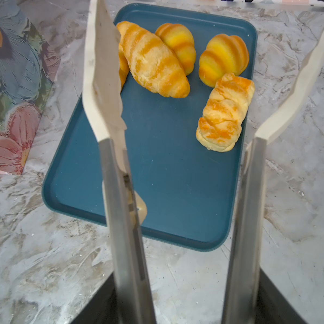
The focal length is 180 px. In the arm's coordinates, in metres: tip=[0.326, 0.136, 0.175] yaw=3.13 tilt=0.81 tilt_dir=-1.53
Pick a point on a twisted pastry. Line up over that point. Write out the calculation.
Twisted pastry: pixel (224, 112)
Going straight down, the gripper lands at: (191, 243)
Gap right in the image ≈ 0.047 m
Gap up in the image ≈ 0.153 m
Image right, in the arm's axes = (cos(yaw), sin(yaw)) = (cos(3.13), sin(3.13)) = (-1.000, 0.012)
Image up, in the arm's axes = (-sin(yaw), cos(yaw)) = (-0.012, -1.000)
Move = gap right · image right + gap up · image up = 0.047 · (-1.000, 0.012) + 0.153 · (-0.012, -1.000) = (-0.049, -0.152) m
Goal = tip + move = (0.326, 0.136) + (-0.049, -0.152) = (0.277, -0.016) m
Distance to move = √((-0.049)² + (-0.152)²) = 0.160 m
Lined up before the move (within 0.02 m)? 0.160 ≥ 0.02, so no
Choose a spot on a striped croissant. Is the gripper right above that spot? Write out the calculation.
Striped croissant: pixel (154, 60)
Going straight down, the gripper lands at: (191, 243)
Gap right in the image ≈ -0.048 m
Gap up in the image ≈ 0.221 m
Image right, in the arm's axes = (cos(yaw), sin(yaw)) = (cos(3.13), sin(3.13)) = (-1.000, 0.012)
Image up, in the arm's axes = (-sin(yaw), cos(yaw)) = (-0.012, -1.000)
Move = gap right · image right + gap up · image up = -0.048 · (-1.000, 0.012) + 0.221 · (-0.012, -1.000) = (0.045, -0.222) m
Goal = tip + move = (0.326, 0.136) + (0.045, -0.222) = (0.371, -0.086) m
Distance to move = √(0.045² + (-0.222)²) = 0.227 m
Lined up (within 0.02 m)? 0.227 ≥ 0.02, so no
